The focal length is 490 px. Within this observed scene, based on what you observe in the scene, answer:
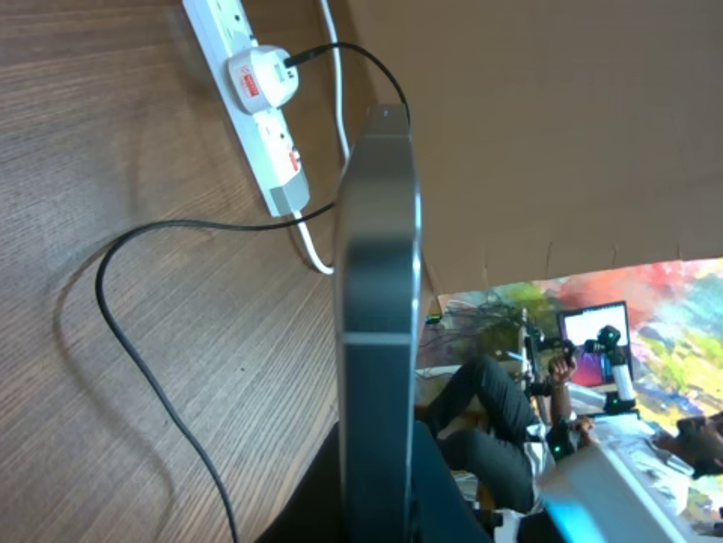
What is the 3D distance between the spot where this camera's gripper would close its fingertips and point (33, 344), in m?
0.243

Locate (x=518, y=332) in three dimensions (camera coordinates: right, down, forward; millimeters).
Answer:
(746, 289, 2282)

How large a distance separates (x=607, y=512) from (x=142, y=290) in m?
0.298

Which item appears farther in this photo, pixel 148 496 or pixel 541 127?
pixel 541 127

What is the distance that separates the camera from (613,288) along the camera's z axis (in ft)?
7.601

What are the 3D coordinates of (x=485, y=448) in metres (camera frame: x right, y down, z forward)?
(0.382, 0.542, 1.478)

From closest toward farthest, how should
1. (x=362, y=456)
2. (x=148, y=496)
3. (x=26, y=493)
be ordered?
(x=362, y=456), (x=26, y=493), (x=148, y=496)

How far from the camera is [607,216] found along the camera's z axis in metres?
0.804

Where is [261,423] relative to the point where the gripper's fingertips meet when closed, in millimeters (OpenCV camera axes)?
(-89, 98, 332)

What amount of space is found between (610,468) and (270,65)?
38.2 centimetres

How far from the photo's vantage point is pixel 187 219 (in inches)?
14.83

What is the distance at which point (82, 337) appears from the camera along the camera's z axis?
0.288 meters

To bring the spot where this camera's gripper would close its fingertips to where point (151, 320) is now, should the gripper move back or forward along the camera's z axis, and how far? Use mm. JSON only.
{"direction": "forward", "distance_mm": 240}

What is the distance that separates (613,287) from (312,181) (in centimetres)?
217.3

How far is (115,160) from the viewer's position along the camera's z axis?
0.324 m

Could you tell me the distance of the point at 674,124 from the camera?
0.708m

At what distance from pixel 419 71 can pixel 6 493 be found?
0.712m

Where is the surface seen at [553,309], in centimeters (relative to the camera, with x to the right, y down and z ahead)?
(95.7, 19.1, 239.2)

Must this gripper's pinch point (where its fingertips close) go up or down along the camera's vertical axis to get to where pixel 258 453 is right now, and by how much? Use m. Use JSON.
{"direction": "down", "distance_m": 0.120}

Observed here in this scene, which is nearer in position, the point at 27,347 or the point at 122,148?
the point at 27,347

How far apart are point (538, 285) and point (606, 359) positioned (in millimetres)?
482

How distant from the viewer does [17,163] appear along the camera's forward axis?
0.267 metres

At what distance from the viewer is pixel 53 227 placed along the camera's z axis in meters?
0.281

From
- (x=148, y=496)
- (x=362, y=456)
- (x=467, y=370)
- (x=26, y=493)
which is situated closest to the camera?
(x=362, y=456)

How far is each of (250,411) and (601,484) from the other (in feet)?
1.087

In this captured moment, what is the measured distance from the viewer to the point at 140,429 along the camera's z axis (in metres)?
0.315

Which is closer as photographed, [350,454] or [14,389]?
[350,454]
